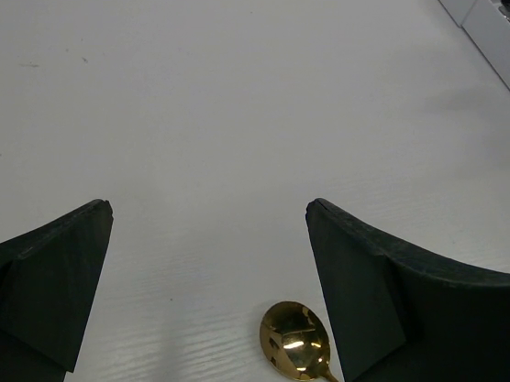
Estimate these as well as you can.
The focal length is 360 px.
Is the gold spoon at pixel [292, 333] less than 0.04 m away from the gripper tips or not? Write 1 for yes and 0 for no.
0
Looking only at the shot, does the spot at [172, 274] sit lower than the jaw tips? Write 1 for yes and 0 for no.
1
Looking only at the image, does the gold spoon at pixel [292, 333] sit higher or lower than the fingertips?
lower
